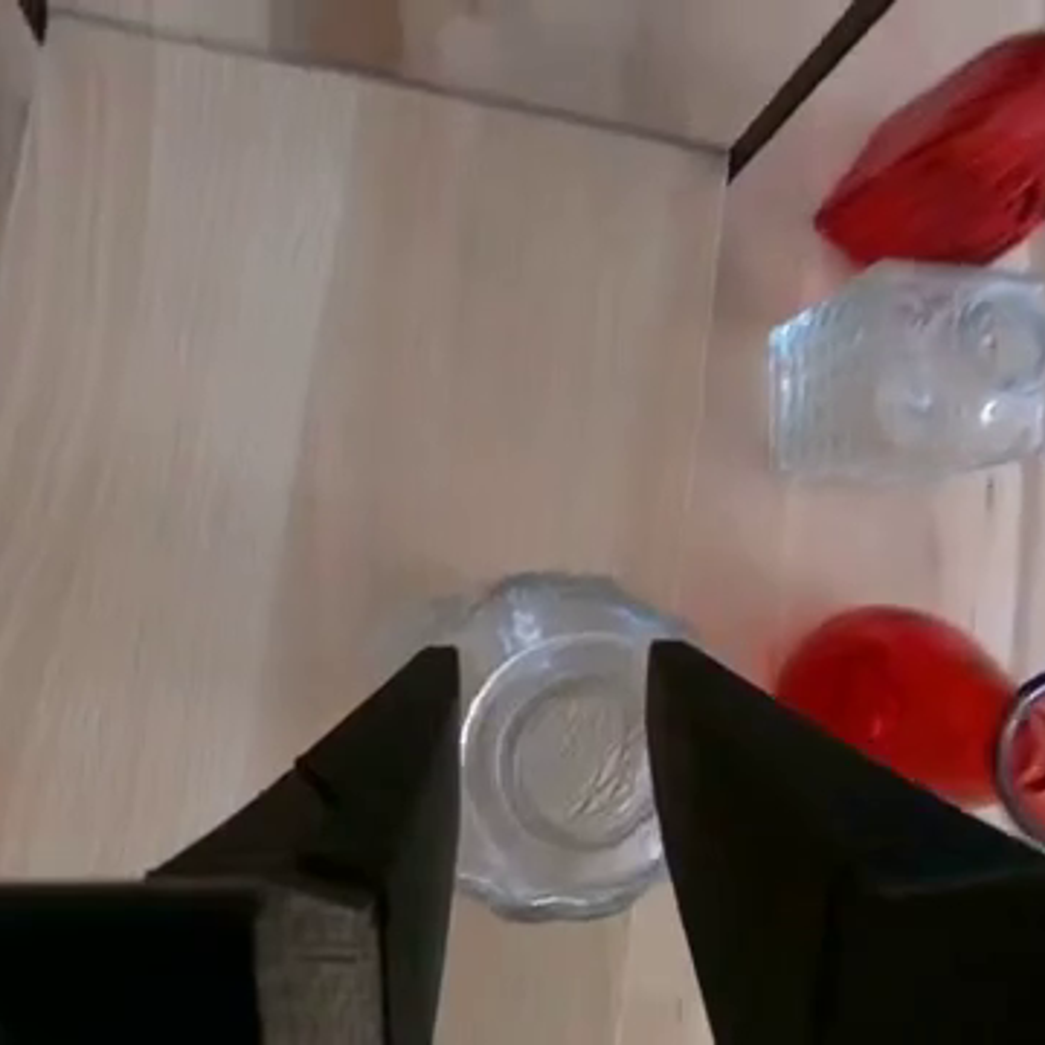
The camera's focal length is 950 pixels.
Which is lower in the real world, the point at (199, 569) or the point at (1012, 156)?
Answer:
point at (199, 569)
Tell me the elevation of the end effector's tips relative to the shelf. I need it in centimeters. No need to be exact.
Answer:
15
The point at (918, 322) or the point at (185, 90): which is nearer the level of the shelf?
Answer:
point at (185, 90)
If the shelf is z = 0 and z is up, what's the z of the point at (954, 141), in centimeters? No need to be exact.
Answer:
2
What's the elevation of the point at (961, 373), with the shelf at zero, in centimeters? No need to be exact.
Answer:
3
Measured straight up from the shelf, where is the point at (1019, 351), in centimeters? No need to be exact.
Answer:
3
